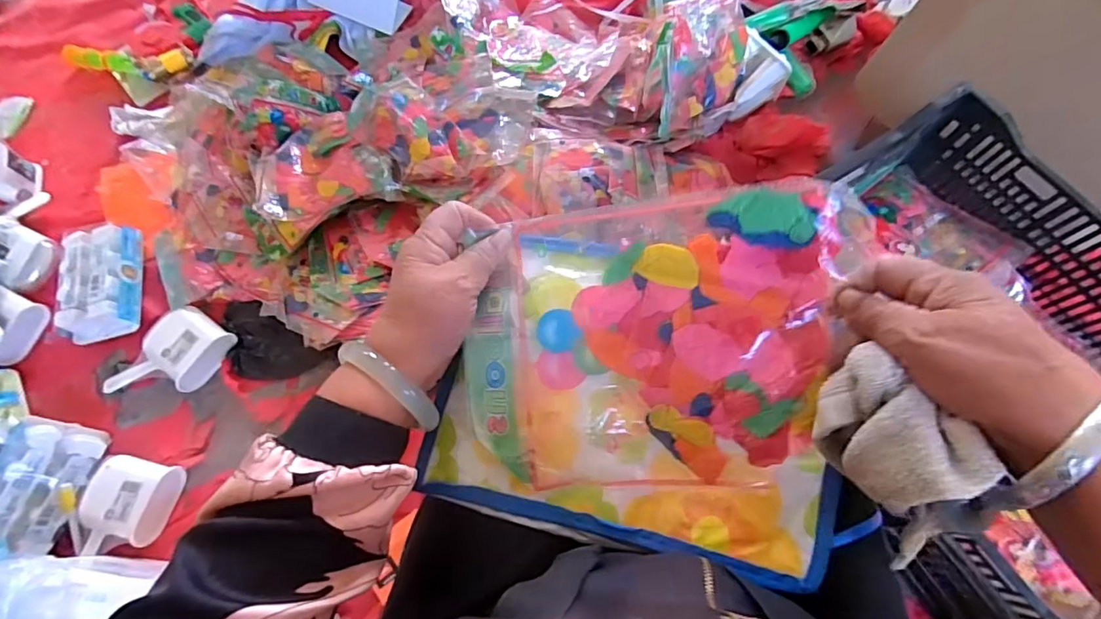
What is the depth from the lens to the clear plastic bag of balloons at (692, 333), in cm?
32.1
